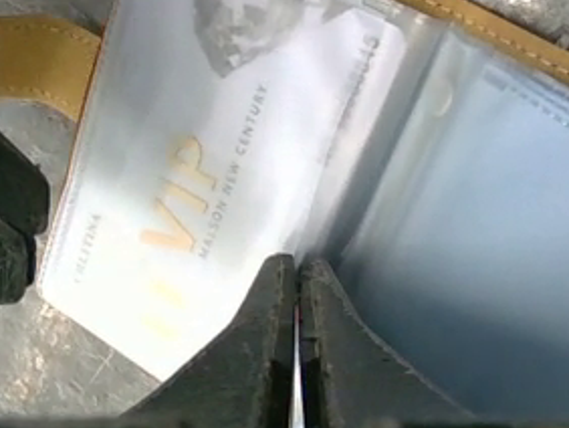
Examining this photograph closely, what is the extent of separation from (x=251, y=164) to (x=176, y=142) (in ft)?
0.06

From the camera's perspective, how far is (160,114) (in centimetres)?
16.3

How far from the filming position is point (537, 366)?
0.13 m

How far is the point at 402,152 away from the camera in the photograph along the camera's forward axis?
0.450ft

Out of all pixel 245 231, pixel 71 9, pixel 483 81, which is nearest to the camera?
pixel 483 81

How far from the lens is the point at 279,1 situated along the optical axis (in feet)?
0.47

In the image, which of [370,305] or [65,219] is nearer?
[370,305]

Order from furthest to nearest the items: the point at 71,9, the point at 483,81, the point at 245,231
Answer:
the point at 71,9, the point at 245,231, the point at 483,81

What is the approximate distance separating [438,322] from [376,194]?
0.081 feet

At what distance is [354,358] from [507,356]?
4.6 centimetres

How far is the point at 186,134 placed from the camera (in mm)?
160

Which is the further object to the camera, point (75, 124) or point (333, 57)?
point (75, 124)

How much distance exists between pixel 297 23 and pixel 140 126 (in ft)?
0.15

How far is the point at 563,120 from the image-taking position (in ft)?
0.40

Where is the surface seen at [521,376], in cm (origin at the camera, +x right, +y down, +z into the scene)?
(3.9, 2.7, 13.0)

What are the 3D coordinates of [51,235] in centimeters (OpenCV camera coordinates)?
(-5.5, 0.5, 19.0)

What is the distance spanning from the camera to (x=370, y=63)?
0.13 meters

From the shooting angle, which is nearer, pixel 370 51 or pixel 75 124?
pixel 370 51

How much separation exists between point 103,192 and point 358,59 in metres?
0.07

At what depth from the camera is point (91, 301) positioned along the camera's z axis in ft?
0.61

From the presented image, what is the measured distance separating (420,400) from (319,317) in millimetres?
30

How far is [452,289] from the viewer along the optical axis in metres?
0.13

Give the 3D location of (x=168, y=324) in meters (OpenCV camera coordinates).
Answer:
(-0.025, 0.024, 0.175)
